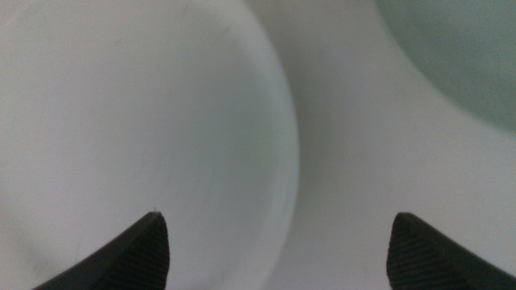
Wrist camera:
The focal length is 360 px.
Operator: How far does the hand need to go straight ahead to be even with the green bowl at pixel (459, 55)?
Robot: 66 mm ahead.
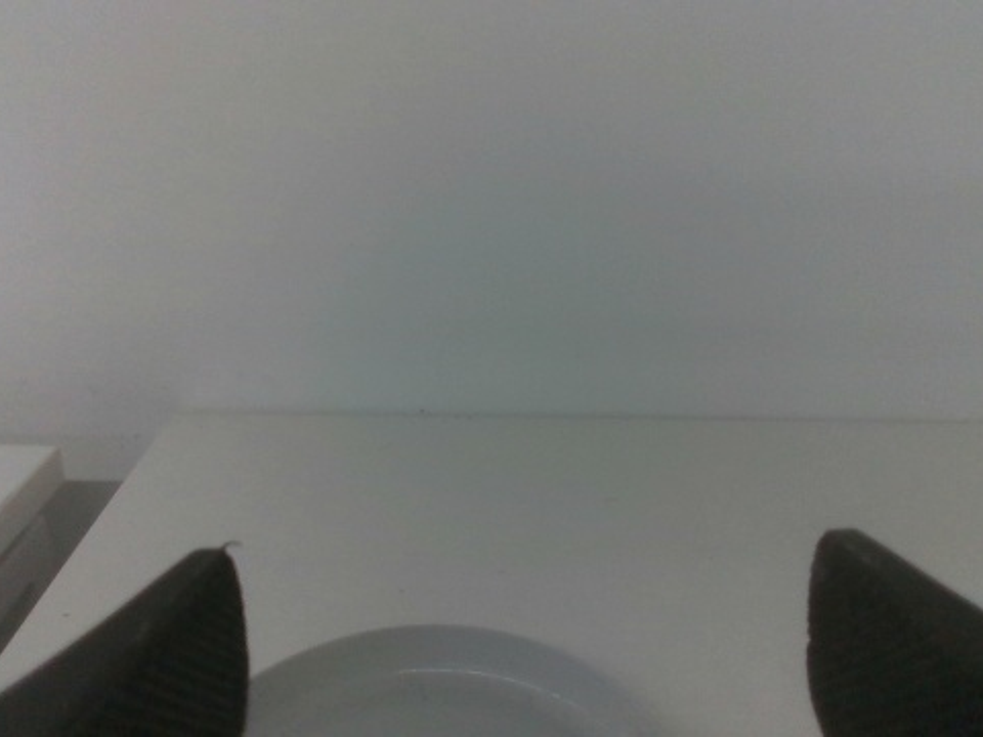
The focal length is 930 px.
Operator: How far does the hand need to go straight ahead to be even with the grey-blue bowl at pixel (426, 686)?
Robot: 223 mm ahead.
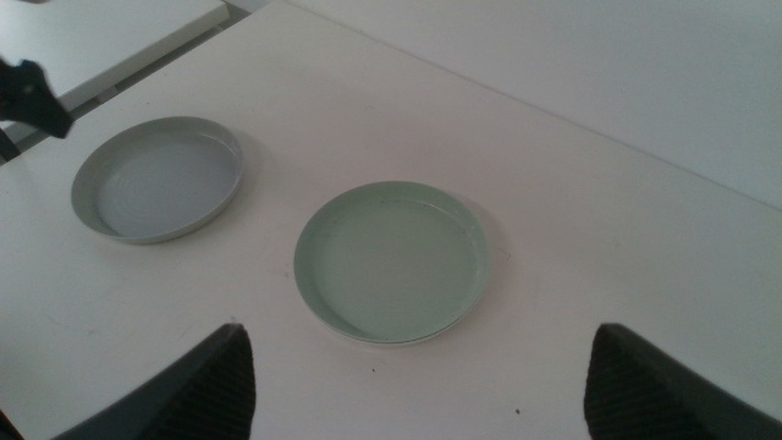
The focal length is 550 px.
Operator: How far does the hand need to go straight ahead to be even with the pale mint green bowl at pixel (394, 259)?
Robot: 395 mm ahead.
